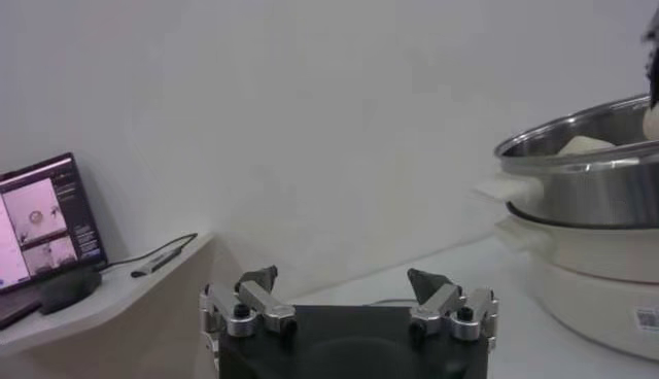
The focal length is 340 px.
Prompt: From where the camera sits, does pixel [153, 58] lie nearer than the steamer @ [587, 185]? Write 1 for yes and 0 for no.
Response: 0

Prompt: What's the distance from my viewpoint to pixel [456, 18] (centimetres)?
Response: 66.1 cm.

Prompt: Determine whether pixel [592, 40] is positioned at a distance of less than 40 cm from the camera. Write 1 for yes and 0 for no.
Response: 0

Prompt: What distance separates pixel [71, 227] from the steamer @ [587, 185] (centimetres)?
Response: 88.6 cm.

